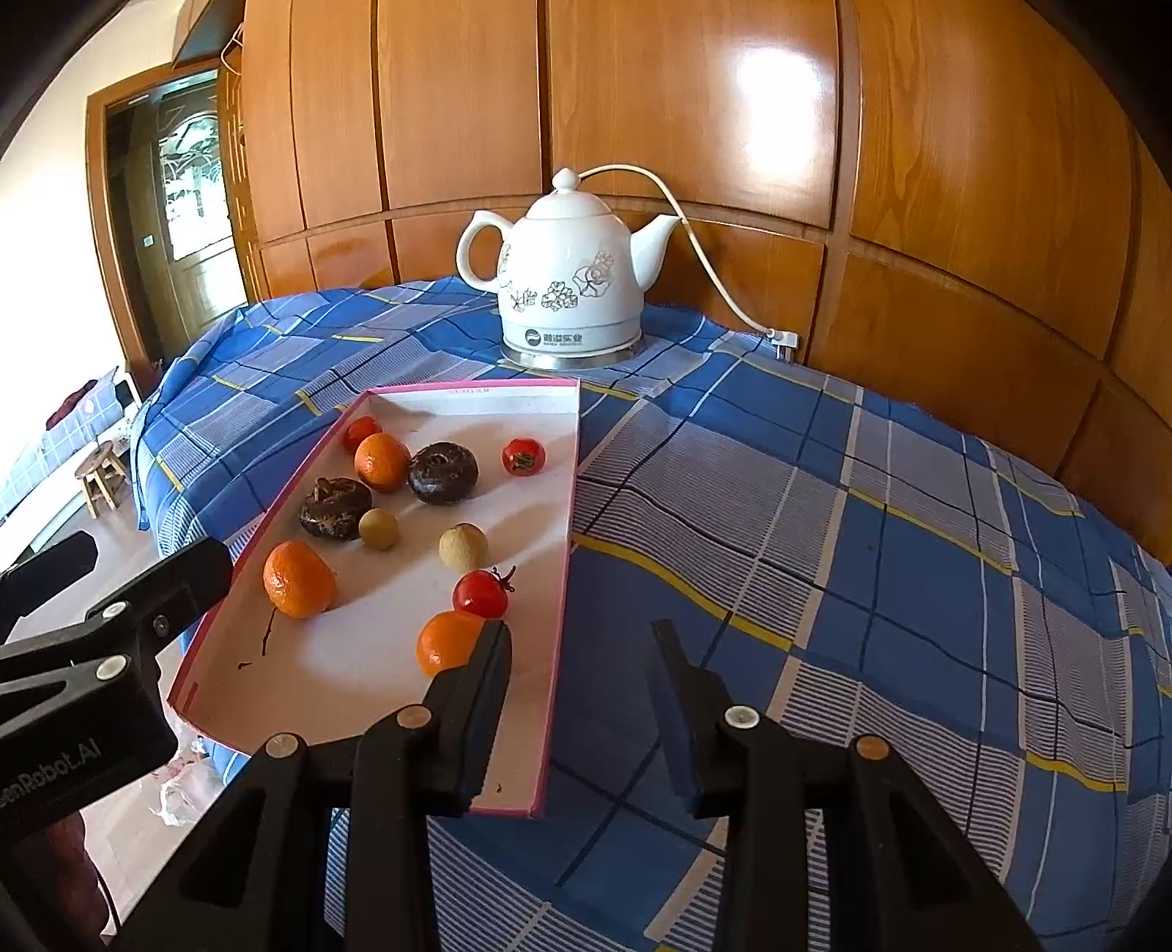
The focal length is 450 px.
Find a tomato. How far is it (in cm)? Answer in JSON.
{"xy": [480, 594], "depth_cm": 19.7}
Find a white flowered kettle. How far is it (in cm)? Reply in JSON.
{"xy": [568, 279], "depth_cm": 36.6}
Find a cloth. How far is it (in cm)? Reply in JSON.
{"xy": [880, 550], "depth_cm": 25.0}
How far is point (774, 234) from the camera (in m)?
0.402
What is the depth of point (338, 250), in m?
0.806
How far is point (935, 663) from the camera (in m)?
0.184
